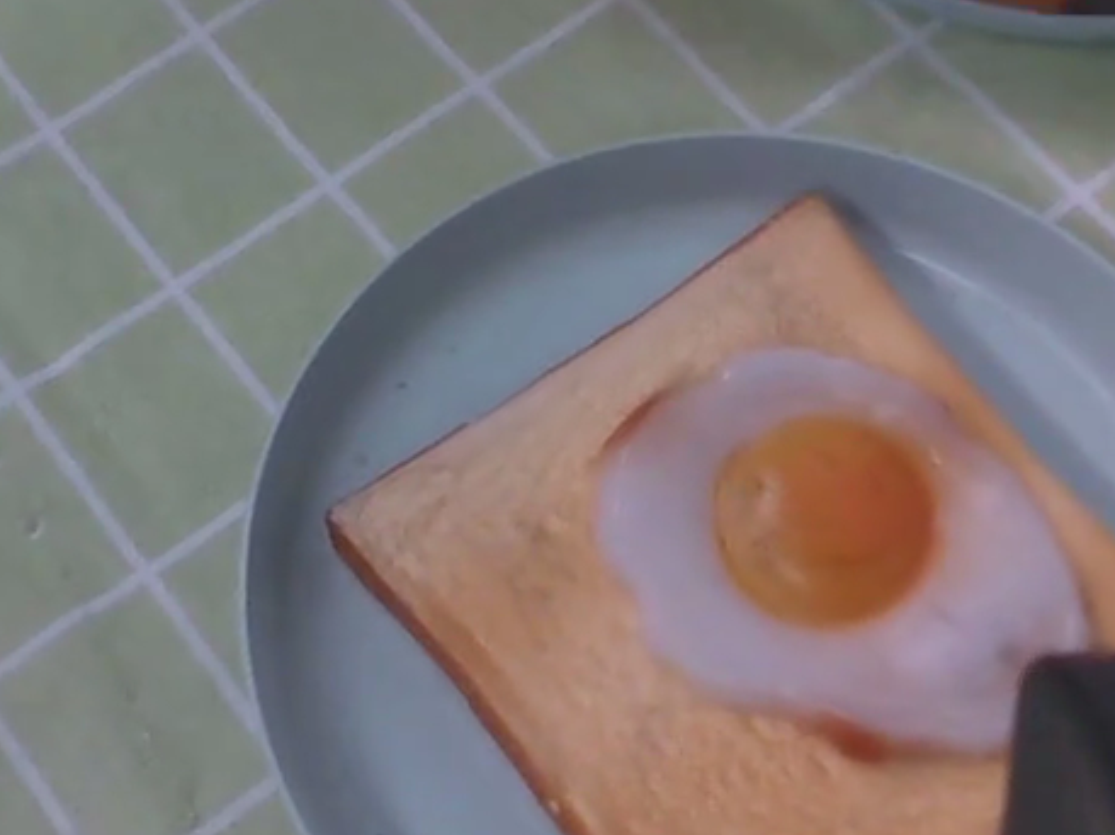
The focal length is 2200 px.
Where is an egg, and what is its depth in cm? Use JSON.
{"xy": [836, 540], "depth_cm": 38.7}
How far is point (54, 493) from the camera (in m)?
0.43
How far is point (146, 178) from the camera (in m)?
0.47
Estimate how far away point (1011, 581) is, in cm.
38.4
